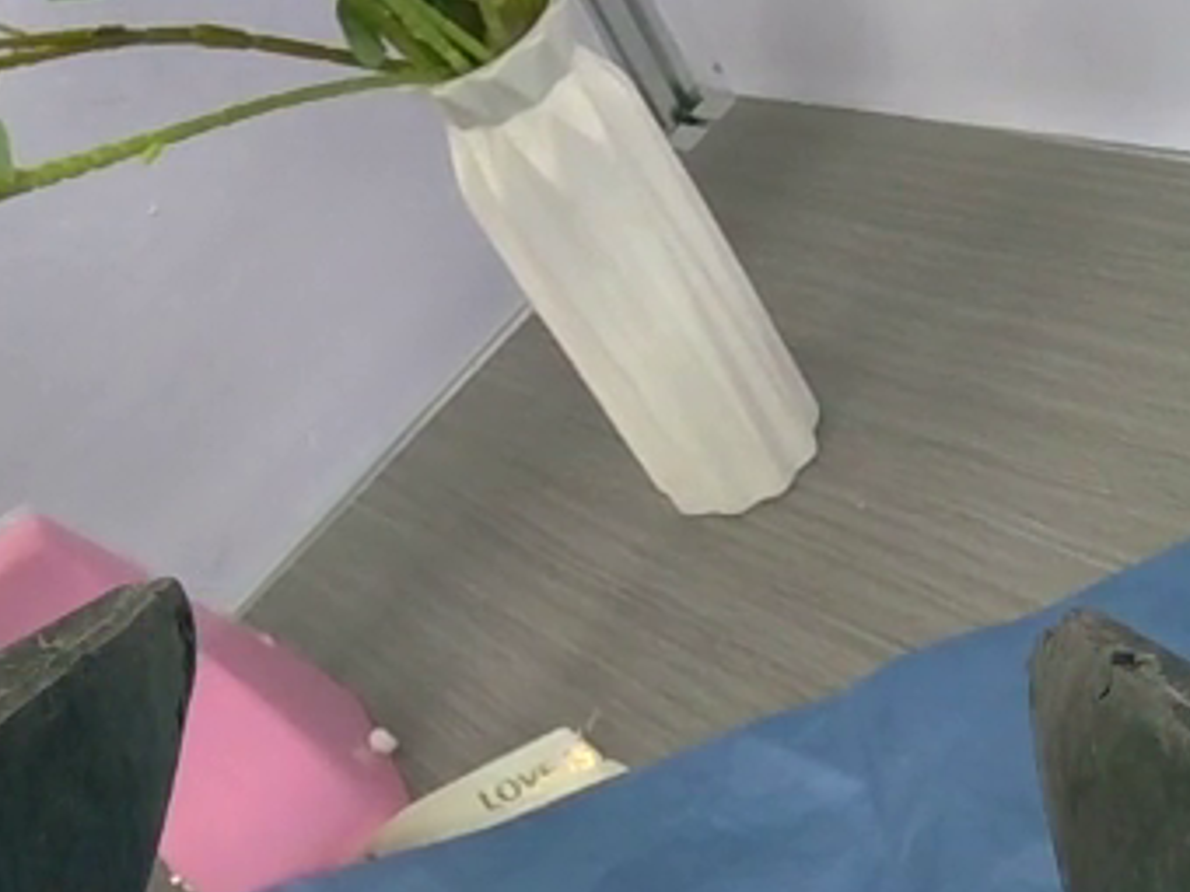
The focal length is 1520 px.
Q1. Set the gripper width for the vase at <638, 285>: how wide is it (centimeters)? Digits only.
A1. 7.8

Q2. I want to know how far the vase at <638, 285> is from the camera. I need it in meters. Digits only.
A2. 0.592

